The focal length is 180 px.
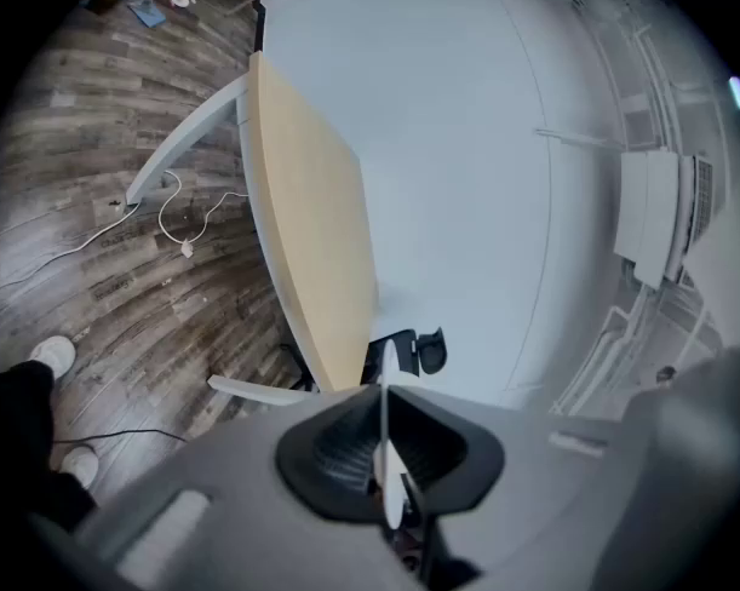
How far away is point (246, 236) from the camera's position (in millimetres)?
1050

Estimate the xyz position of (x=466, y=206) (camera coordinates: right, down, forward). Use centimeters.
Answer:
(65.1, -60.6, 107.9)

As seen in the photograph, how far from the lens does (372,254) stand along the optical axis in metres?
1.282

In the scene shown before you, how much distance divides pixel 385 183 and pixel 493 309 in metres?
1.321

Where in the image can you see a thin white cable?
(185,246)

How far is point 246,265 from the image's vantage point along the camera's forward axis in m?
1.053

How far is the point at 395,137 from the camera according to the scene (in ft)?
3.043

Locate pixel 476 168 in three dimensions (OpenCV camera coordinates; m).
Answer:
(0.696, -0.839, 0.960)

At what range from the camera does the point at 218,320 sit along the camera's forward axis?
829mm

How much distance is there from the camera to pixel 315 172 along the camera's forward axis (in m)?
0.453

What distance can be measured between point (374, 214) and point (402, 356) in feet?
3.083

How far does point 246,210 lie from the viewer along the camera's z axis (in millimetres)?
1032

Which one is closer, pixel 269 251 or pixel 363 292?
pixel 269 251

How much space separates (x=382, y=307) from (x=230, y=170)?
1.446 m

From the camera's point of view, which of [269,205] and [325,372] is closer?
[269,205]

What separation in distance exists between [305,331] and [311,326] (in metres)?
0.018

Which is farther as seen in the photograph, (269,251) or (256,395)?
(256,395)

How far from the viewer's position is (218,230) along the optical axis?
0.840 meters
